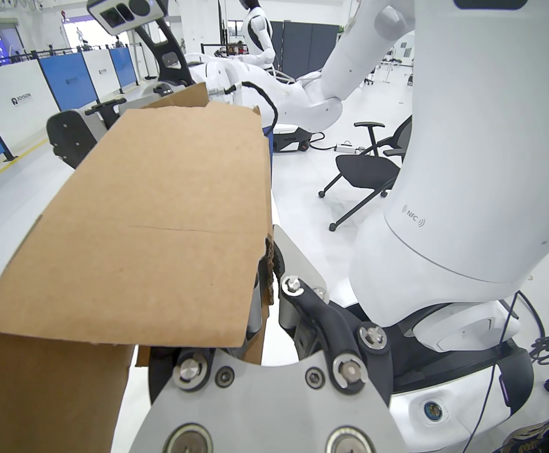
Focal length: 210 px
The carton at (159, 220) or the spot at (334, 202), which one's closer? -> carton at (159, 220)
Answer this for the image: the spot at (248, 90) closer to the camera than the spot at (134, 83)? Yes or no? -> yes
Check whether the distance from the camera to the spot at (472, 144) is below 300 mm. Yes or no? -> yes
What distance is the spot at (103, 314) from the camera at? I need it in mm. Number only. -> 54
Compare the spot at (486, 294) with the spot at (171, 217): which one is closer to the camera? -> spot at (171, 217)
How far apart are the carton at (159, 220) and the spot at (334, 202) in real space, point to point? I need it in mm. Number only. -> 1899
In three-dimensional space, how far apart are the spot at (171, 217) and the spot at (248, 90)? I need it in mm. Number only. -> 309
